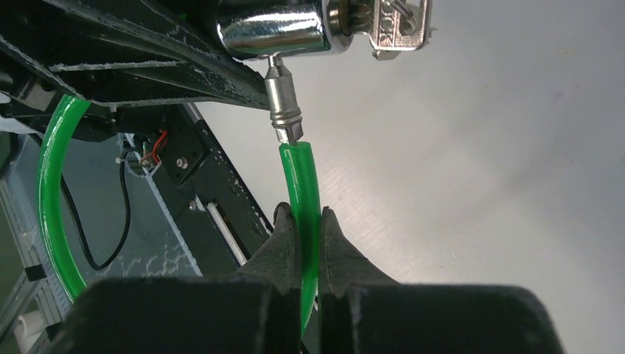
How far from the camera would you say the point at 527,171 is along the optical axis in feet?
0.732

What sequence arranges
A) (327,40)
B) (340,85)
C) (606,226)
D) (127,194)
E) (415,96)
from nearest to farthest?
(327,40), (606,226), (415,96), (340,85), (127,194)

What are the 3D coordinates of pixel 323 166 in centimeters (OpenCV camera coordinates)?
(0.8, -1.0, 30.3)

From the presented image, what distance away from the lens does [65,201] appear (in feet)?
1.745

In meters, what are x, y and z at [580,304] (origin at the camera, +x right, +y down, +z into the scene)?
(0.179, 0.085, 0.212)

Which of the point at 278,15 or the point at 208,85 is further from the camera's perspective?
the point at 208,85

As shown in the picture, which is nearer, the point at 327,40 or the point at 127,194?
the point at 327,40

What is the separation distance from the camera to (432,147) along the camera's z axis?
0.254 m

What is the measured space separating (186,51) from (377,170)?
0.204 metres

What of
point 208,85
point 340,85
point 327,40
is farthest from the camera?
point 340,85

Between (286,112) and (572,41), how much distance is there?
21.5cm

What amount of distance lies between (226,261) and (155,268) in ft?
0.443

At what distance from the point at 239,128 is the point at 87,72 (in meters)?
0.233

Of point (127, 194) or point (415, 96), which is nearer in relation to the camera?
point (415, 96)

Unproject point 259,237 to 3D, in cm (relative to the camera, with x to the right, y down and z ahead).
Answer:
(-6.1, 6.6, 34.4)

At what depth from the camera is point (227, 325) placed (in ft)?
0.102

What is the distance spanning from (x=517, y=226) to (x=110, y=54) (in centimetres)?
25.9

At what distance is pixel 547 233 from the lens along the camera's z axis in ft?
0.719

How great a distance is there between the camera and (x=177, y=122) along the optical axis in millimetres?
389

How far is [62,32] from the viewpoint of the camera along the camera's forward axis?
107mm

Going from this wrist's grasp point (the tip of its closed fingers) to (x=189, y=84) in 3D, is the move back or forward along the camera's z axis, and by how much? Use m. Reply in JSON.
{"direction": "back", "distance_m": 0.027}

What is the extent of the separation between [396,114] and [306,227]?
181mm

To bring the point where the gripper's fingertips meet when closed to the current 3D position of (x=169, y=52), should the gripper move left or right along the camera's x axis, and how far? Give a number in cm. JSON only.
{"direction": "left", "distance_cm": 4.7}

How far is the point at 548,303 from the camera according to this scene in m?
0.220

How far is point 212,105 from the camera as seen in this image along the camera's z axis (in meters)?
0.372

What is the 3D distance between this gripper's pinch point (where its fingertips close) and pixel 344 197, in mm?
147

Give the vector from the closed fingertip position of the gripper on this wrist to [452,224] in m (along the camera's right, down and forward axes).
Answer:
(0.110, 0.020, 0.100)
